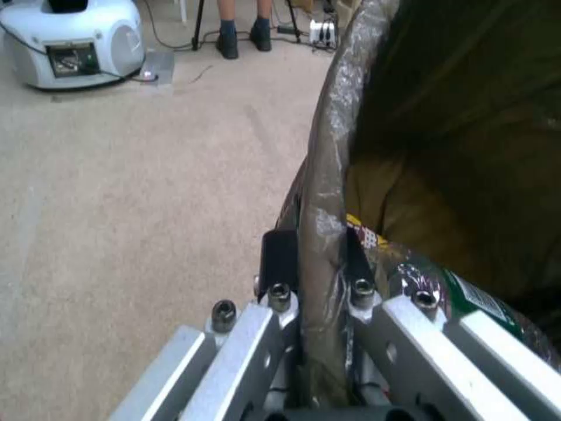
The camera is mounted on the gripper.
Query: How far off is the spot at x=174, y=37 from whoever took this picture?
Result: 1.811 m
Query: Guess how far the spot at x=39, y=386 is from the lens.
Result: 0.529 m
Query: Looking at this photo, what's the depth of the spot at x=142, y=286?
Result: 0.674 m
